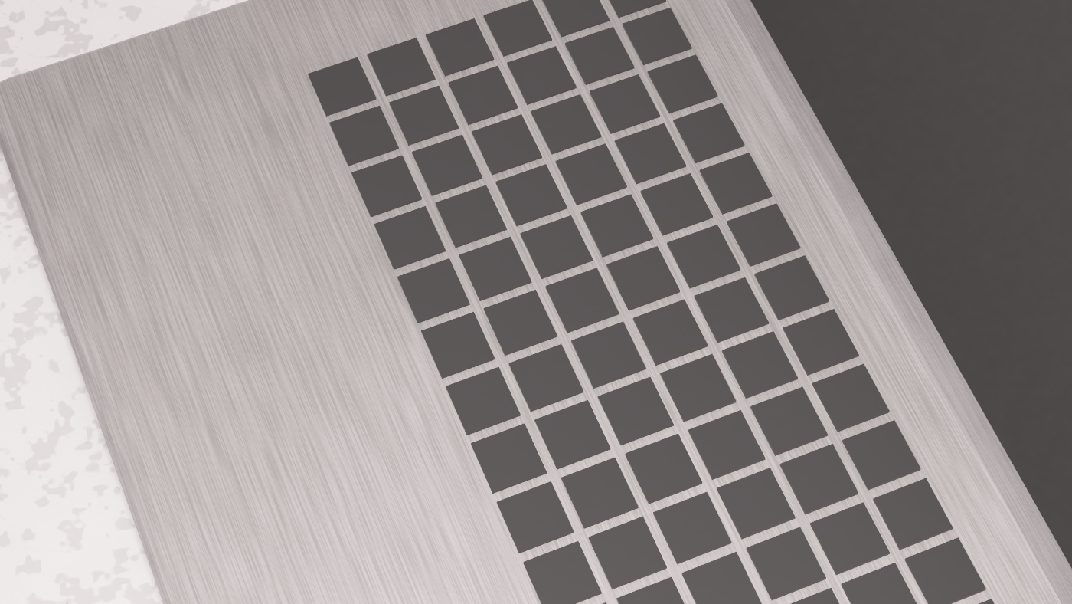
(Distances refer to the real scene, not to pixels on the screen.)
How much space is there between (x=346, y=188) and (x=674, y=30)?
4.43 inches

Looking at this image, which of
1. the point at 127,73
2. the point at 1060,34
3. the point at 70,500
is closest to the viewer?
the point at 1060,34

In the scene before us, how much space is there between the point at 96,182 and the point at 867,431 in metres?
0.235

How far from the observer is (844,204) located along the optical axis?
2.190 feet

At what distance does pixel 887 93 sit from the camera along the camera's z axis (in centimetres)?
64.9

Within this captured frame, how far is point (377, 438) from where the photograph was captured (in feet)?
2.076

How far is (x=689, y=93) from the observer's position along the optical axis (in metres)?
0.687

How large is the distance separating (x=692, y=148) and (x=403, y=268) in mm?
94

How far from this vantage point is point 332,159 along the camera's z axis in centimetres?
67.7

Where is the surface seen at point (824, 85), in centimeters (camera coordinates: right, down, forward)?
(8.4, -6.3, 67.1)

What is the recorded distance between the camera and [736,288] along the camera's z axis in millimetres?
655

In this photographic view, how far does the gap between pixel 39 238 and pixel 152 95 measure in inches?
2.26

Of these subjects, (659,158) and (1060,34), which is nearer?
(1060,34)

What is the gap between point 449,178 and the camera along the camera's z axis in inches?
26.48

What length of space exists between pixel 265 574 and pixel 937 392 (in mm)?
192

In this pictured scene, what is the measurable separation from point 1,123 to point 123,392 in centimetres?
10.0

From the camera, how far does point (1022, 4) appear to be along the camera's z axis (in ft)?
1.985

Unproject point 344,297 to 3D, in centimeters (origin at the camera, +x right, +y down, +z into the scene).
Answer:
(-5.4, -0.1, 65.4)

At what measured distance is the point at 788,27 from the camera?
682 mm

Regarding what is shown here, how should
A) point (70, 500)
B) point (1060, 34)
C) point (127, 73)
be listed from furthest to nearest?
point (127, 73) → point (70, 500) → point (1060, 34)

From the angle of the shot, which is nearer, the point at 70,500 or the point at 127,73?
the point at 70,500

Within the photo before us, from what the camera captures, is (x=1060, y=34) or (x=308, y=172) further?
(x=308, y=172)

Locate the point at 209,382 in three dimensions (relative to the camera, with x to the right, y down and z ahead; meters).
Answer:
(-0.091, 0.023, 0.641)
